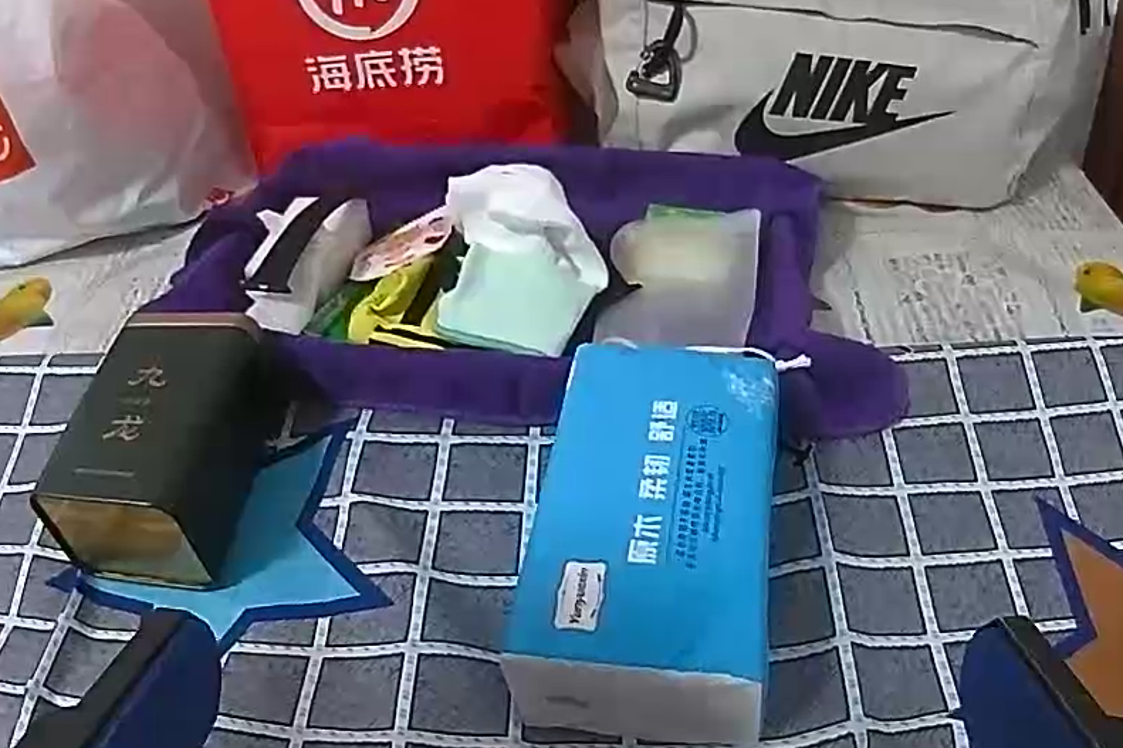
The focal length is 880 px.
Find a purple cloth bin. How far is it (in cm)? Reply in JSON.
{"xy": [845, 392], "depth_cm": 40.5}
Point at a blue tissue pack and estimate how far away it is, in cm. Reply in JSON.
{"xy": [641, 596], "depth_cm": 28.5}
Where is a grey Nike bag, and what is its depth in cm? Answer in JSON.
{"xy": [909, 53], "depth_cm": 50.9}
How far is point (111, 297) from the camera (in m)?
0.53
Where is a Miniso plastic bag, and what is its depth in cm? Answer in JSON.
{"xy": [48, 122], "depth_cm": 46.9}
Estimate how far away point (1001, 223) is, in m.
0.55
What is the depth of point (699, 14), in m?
0.52
